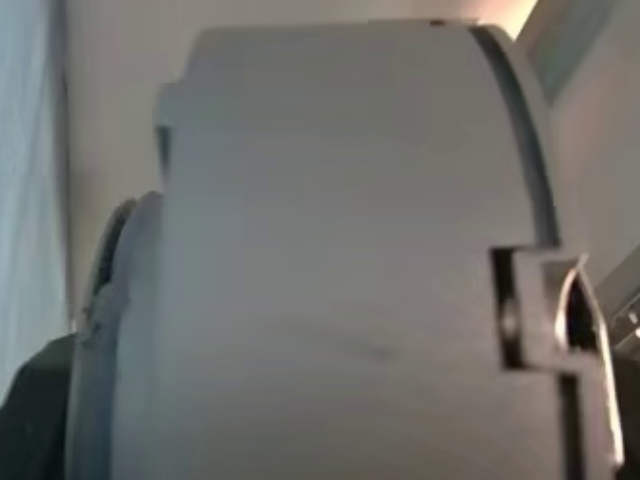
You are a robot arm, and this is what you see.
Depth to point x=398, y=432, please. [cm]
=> 6.2 cm
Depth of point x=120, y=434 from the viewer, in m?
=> 0.063 m
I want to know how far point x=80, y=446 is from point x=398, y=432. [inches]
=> 1.1 in
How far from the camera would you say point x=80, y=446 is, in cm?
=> 6.6 cm
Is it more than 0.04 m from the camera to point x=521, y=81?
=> yes
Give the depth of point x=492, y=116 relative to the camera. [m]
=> 0.075 m
